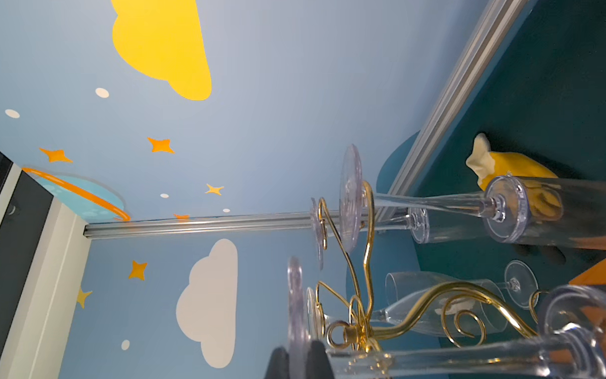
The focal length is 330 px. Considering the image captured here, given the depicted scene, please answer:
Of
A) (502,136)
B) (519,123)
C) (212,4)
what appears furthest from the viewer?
(502,136)

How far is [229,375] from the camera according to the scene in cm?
84.4

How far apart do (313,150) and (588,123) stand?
464 millimetres

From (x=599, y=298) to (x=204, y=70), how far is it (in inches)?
20.88

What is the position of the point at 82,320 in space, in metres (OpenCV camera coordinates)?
(-0.585, 0.321, 0.878)

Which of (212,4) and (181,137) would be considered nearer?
(212,4)

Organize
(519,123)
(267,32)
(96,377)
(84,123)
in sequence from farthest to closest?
(96,377)
(84,123)
(519,123)
(267,32)

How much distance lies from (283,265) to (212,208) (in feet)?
0.83

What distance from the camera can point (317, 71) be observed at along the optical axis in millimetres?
557

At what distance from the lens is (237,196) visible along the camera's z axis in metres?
0.89

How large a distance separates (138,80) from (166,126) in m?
0.11

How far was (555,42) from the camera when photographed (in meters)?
0.45

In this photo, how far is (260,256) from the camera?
0.98 meters

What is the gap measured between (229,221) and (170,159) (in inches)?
12.56

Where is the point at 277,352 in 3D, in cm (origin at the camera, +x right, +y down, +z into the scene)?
(-0.7, 3.9, 8.9)

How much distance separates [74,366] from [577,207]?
1.04 meters

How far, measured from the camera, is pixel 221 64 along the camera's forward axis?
526 millimetres

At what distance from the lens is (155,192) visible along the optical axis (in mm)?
834

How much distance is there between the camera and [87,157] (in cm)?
68.8

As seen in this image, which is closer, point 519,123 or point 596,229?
point 596,229

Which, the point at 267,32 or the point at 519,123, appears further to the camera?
the point at 519,123

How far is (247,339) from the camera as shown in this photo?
883mm

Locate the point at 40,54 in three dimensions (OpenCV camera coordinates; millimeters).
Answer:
(-395, -190, 474)
